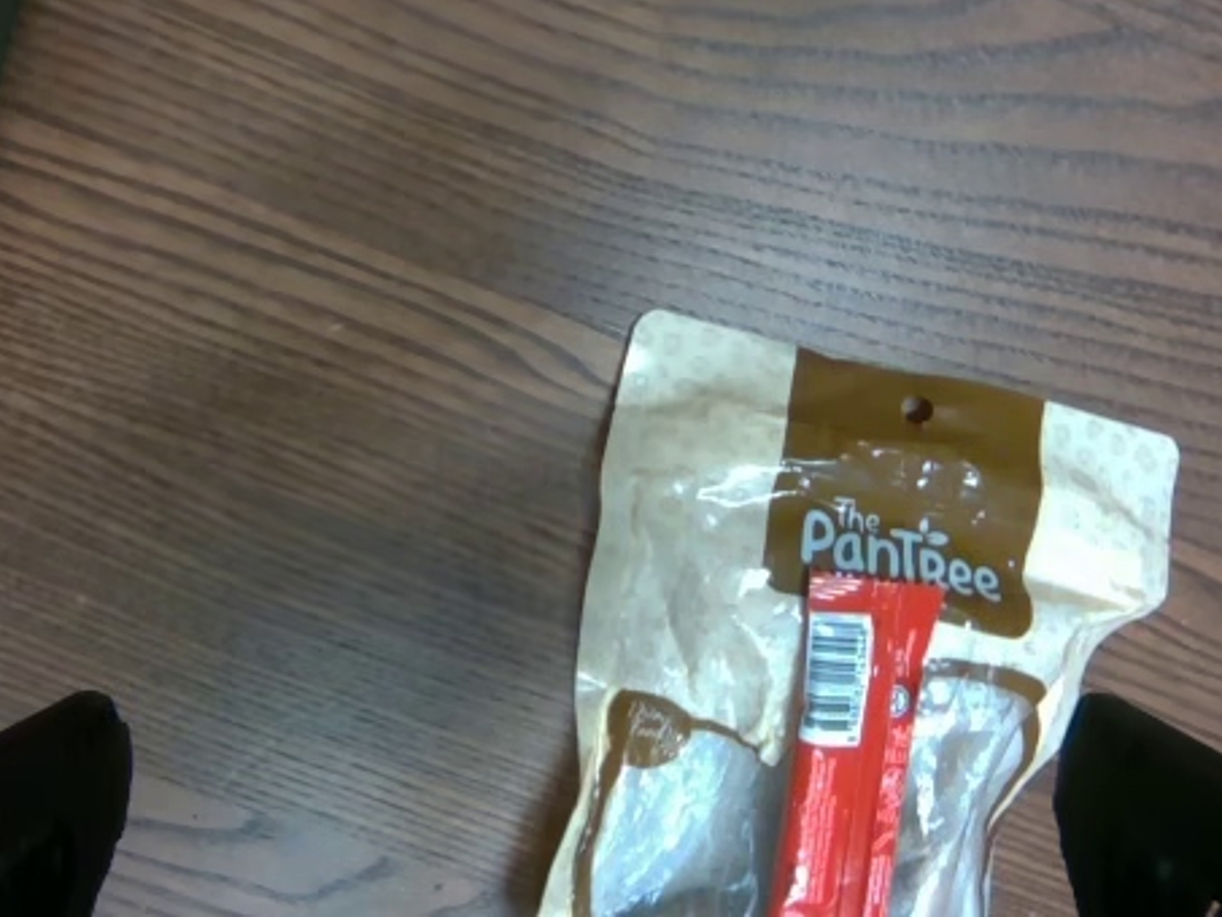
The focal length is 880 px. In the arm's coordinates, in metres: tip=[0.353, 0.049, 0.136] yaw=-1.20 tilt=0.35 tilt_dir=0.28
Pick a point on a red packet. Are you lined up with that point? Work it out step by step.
Red packet: at (867, 616)
Going straight down, the gripper lands at: (557, 499)
Offset right in the picture ≈ 0.076 m
Offset up in the picture ≈ -0.023 m
Picture right, in the arm's axes = (cos(yaw), sin(yaw)) = (cos(-1.20), sin(-1.20)) = (0.362, -0.932)
Picture up, in the arm's axes = (-sin(yaw), cos(yaw)) = (0.932, 0.362)
Move = offset right × picture right + offset up × picture up = 0.076 × (0.362, -0.932) + (-0.023) × (0.932, 0.362) = (0.006, -0.079) m
Goal = tip + move = (0.353, 0.049) + (0.006, -0.079) = (0.359, -0.030) m
Distance to move = √(0.006² + (-0.079)²) = 0.079 m
Lined up (within 0.02 m)? 0.079 ≥ 0.02, so no
